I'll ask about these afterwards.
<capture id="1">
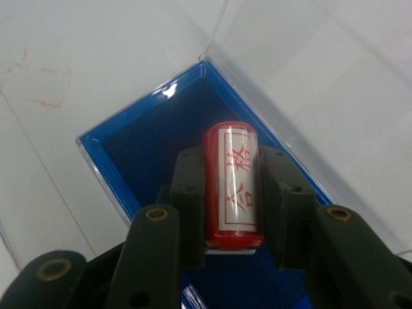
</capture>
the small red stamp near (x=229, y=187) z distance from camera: 4 in
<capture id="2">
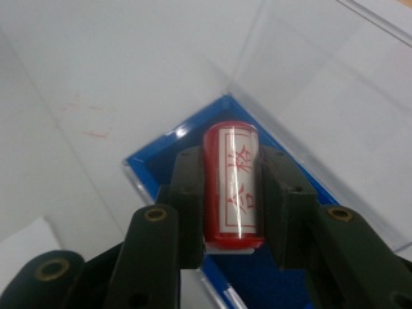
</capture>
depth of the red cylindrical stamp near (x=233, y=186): 4 in
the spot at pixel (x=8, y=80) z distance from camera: 9 in
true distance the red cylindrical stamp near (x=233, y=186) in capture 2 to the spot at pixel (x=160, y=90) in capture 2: 6 in
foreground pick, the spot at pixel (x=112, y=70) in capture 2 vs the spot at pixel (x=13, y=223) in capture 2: the spot at pixel (x=13, y=223) in capture 2
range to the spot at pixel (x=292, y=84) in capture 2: 8 in
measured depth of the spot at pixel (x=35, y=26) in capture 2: 10 in
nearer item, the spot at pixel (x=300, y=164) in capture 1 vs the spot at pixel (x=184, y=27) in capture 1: the spot at pixel (x=300, y=164) in capture 1
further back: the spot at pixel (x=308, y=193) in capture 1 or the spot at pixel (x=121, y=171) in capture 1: the spot at pixel (x=121, y=171) in capture 1
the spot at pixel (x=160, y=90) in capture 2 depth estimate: 9 in
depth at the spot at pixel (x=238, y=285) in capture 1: 5 in
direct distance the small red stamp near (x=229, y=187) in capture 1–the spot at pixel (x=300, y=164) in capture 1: 2 in
